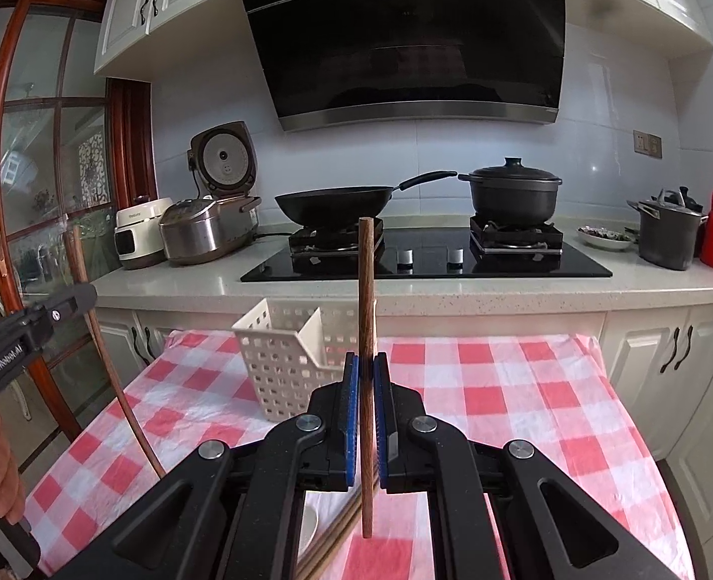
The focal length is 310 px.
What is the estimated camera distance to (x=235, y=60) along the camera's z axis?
2.982 feet

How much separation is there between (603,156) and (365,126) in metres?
0.903

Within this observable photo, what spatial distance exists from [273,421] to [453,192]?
0.911 meters

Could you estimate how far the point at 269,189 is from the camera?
1.103 meters

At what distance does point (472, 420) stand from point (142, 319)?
81.6cm

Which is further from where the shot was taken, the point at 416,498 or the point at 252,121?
the point at 252,121

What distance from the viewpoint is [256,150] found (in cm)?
105.1

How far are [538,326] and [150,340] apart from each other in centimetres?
93.8

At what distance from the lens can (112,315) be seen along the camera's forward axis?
73.4cm

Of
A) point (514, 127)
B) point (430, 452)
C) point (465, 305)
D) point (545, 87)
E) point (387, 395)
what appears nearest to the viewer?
point (430, 452)

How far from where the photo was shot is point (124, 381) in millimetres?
861

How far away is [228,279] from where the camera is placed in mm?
679

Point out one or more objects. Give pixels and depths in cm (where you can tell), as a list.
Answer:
- grey lidded stockpot (669, 231)
- black wok (333, 204): 67.5 cm
- open rice cooker (207, 226): 80.9 cm
- black hob (428, 267): 60.8 cm
- pale counter (172, 282): 71.5 cm
- white perforated utensil basket (282, 362): 32.6 cm

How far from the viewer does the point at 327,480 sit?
66 millimetres

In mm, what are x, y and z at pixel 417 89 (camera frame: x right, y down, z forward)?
(176, -590, 761)

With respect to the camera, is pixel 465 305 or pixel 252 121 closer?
pixel 465 305

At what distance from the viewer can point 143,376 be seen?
0.480 m

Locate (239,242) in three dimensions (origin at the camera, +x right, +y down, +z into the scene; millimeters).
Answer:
(-372, -150, 929)
